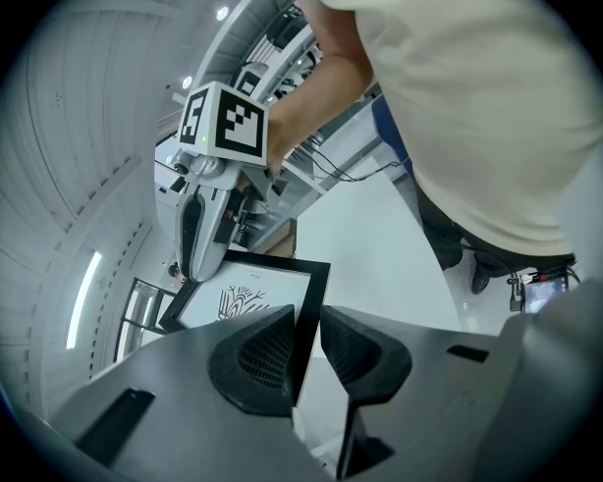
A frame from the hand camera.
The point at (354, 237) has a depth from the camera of sixty-one centimetres.
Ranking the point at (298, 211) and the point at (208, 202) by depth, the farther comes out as the point at (298, 211).
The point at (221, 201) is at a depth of thirteen centimetres.
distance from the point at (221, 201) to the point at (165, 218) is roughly four hundred sixty centimetres
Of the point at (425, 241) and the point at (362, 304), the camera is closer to the point at (425, 241).
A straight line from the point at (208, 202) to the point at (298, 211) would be two hundred sixty-three centimetres long.
